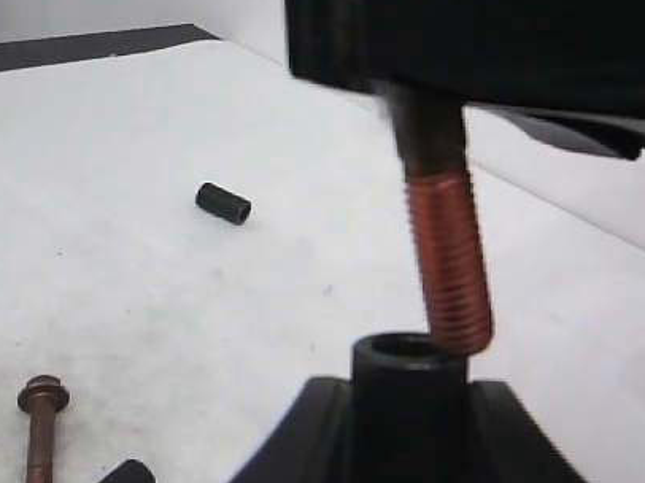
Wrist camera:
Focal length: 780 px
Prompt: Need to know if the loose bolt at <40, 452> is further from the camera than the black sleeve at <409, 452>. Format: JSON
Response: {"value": true}

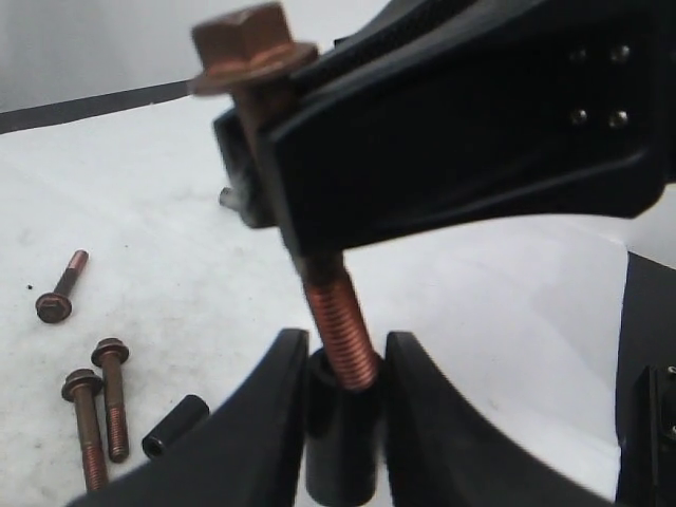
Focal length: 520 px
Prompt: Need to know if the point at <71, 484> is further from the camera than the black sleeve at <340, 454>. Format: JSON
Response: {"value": true}

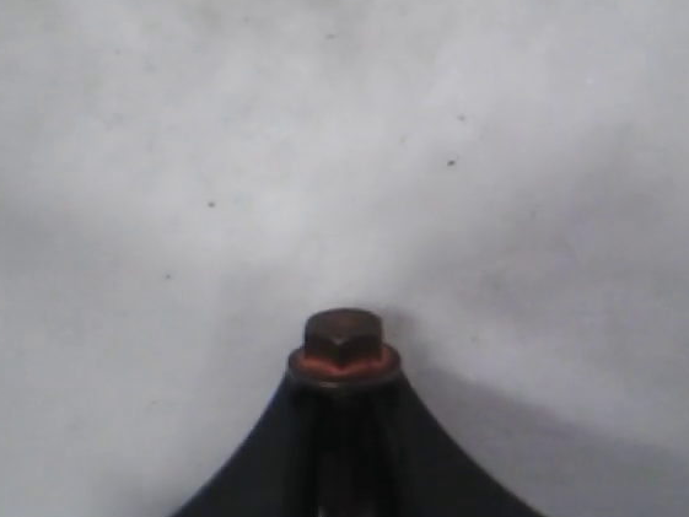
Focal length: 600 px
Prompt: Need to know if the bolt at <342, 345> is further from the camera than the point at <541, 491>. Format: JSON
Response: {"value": false}

